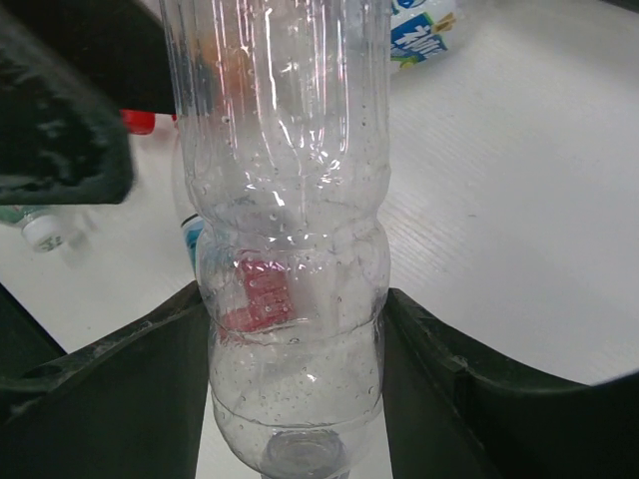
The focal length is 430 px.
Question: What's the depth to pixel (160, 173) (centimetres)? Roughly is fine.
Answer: Along the camera's viewing axis, pixel (160, 173) is 37cm out.

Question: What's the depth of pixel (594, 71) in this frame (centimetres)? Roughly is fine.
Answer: From the viewpoint of this photo, pixel (594, 71) is 33cm away.

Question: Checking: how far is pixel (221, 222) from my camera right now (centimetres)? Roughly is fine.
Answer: The camera sees pixel (221, 222) at a depth of 10cm.

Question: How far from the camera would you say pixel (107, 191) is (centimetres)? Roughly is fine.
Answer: Pixel (107, 191) lies at roughly 6cm from the camera.

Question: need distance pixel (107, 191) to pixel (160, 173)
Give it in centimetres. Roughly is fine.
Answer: Measured point to point, pixel (107, 191) and pixel (160, 173) are 34cm apart.

